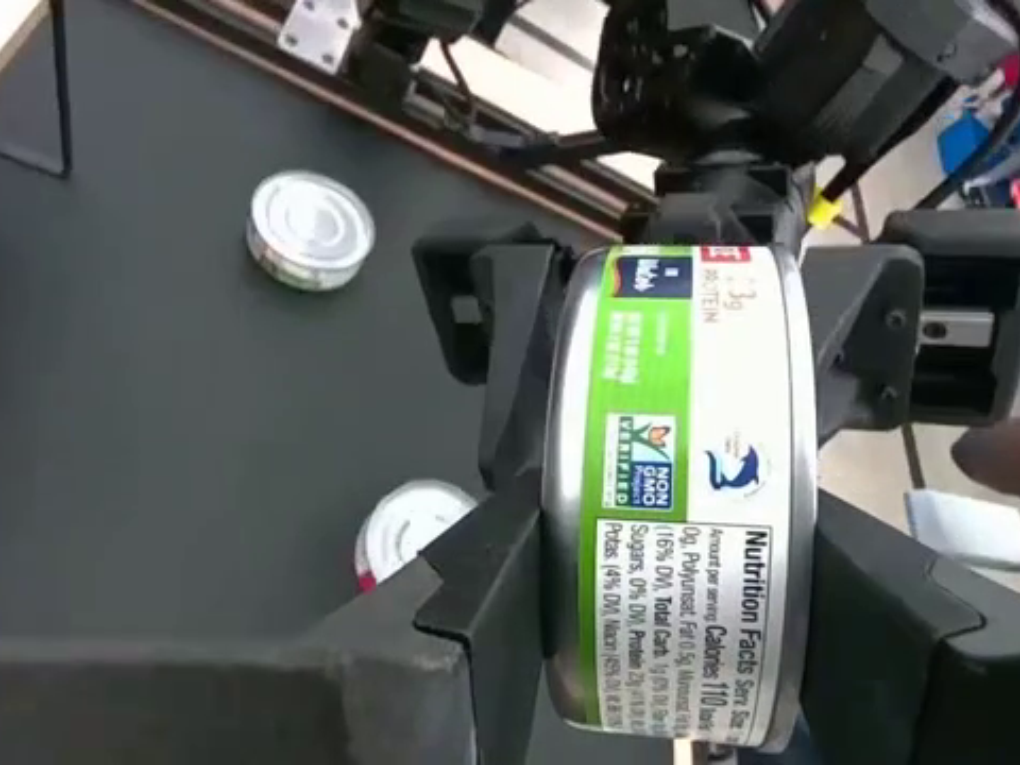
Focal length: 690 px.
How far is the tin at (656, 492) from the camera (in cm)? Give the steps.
True span ≈ 3.3 cm
Opposite edges: (545, 487), (814, 501)
Apparent span = sqrt((814 - 545)^2 + (501 - 487)^2) = 269 px
Depth = focal length * true span / apparent span = 690 * 3.3 / 269 = 8.5 cm
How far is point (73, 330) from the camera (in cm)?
41.3
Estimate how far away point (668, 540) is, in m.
0.085
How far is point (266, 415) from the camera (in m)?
0.454
